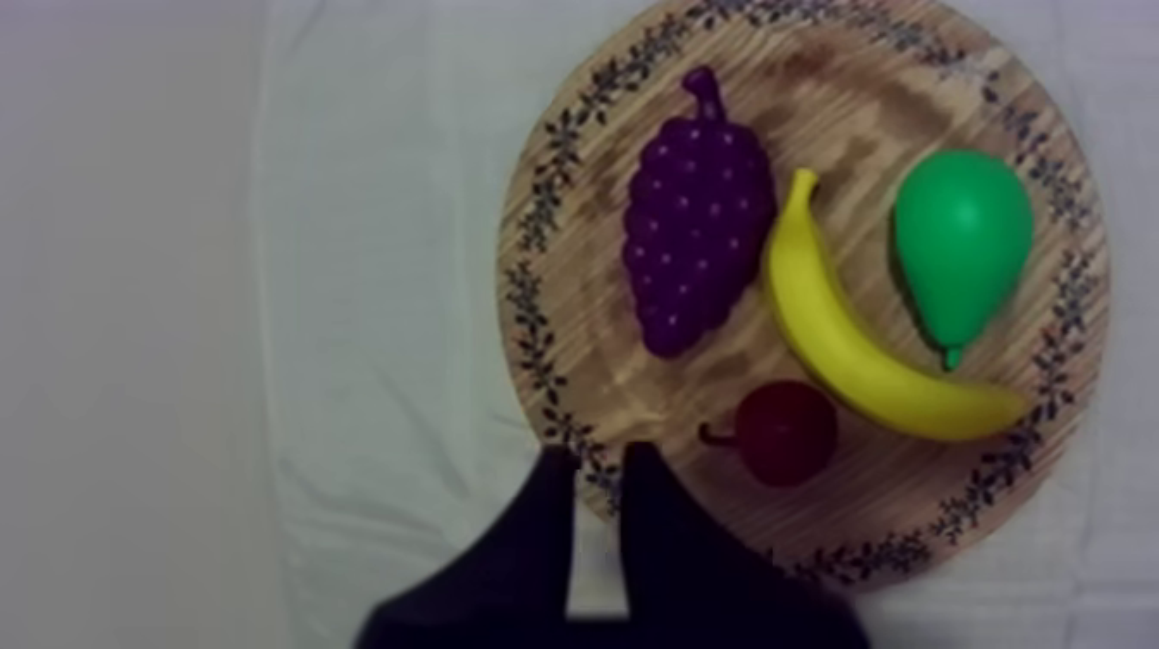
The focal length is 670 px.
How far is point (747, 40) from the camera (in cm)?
31.4
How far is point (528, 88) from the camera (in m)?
0.383
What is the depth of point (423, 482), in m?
0.438
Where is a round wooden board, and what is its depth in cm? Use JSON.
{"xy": [863, 106], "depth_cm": 29.8}
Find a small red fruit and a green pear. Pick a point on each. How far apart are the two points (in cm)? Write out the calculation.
Small red fruit: at (787, 432), depth ≈ 28.8 cm
Green pear: at (959, 233), depth ≈ 23.2 cm
Gap in the image plane ≈ 10.2 cm
Depth gap = 28.8 - 23.2 = 5.6 cm
Distance = √(gap in the image plane² + depth gap²) = √(10.2² + 5.6²) = 11.6 cm
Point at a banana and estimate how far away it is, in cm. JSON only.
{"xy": [845, 337], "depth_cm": 28.0}
